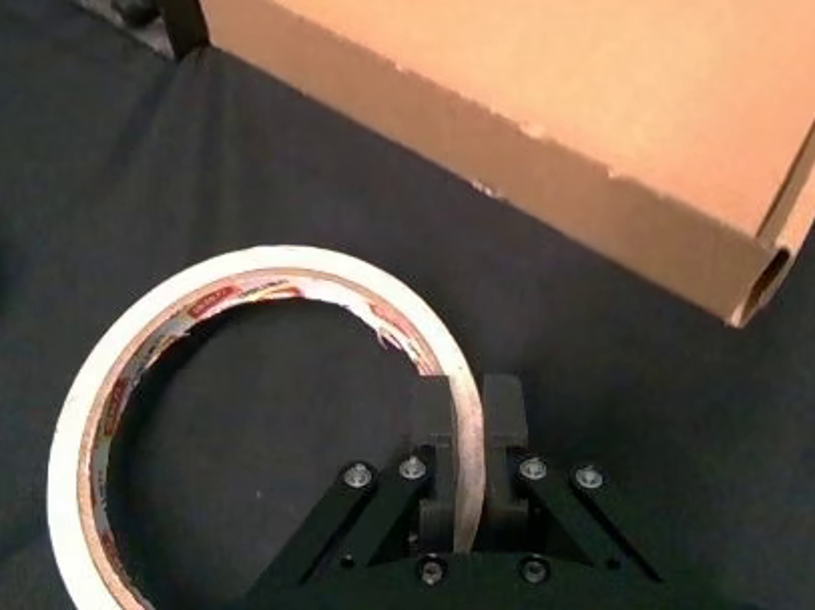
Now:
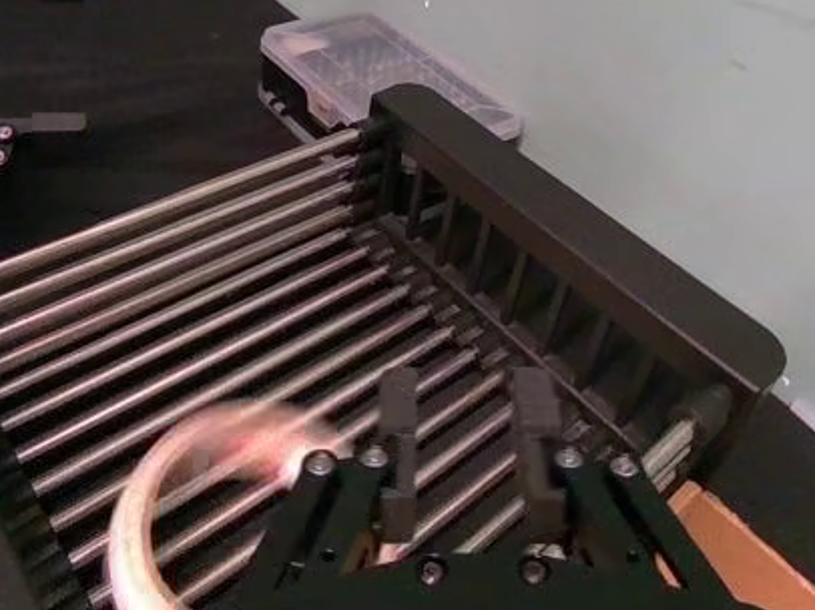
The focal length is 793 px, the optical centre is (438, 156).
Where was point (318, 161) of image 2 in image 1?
out of view
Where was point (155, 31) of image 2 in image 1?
out of view
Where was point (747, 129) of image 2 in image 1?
out of view
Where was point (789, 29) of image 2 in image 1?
out of view
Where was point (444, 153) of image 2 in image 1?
out of view
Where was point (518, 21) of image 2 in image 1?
out of view
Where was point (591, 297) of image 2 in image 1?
out of view
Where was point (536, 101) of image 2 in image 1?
out of view
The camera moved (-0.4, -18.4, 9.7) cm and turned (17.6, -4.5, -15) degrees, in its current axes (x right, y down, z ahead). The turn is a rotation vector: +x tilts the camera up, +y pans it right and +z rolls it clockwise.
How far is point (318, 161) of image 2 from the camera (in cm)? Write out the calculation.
In image 1: out of view, so can't triangulate
Depth by eye ~ 38.1 cm
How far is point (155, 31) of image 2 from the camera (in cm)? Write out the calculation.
In image 1: out of view, so can't triangulate
Depth by eye ~ 59.5 cm
